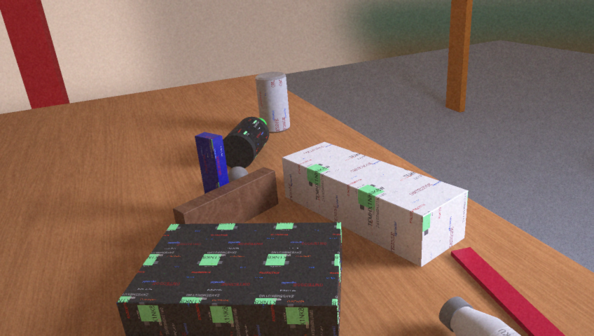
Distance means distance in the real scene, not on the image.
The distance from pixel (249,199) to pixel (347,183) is 14.8 cm.
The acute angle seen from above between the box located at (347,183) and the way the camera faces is 37°.
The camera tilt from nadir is 66°.
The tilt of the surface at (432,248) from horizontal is 90°.
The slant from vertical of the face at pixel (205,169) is 0°.
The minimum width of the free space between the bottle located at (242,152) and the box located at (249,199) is 12.5 cm.
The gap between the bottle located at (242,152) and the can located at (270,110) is 3.6 cm.
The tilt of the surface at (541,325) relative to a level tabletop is 0°.
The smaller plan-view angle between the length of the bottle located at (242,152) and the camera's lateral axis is 78°.
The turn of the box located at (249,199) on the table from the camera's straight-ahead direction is 46°.
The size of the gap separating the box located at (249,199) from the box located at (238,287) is 0.5 cm.
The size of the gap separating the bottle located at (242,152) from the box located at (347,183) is 12.7 cm.
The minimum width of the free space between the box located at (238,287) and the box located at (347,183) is 4.5 cm.
